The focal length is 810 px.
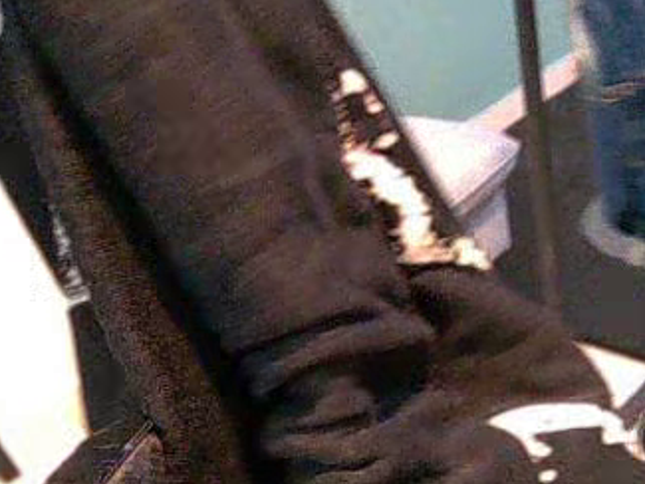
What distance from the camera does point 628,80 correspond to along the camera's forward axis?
1.547ft

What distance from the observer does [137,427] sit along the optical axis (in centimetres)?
9.9

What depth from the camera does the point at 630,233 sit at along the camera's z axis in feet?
1.812

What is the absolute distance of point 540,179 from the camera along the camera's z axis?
714 millimetres

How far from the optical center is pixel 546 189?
2.350ft

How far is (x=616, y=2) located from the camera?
17.36 inches
